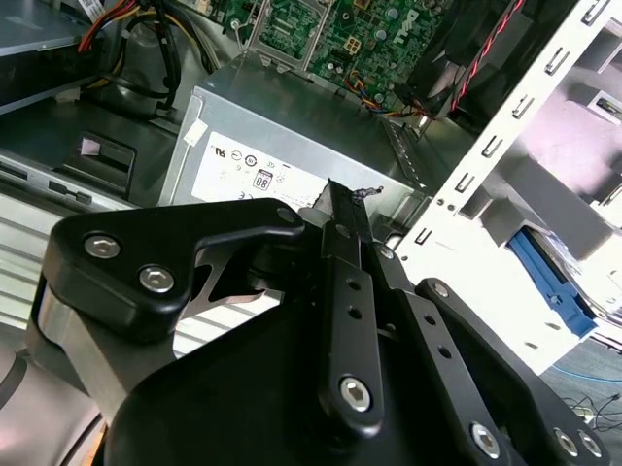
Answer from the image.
Question: which of the point at (335, 148) and the point at (606, 406) does the camera see from farther away
Answer: The point at (606, 406).

Question: which of the point at (517, 21) and the point at (237, 16) does the camera see from farther away
Answer: The point at (237, 16).

Question: which of the point at (409, 324) and the point at (587, 158) does the camera see from farther away
Answer: The point at (587, 158).

Question: Say the depth of the point at (147, 117).
Answer: 13.8 inches.

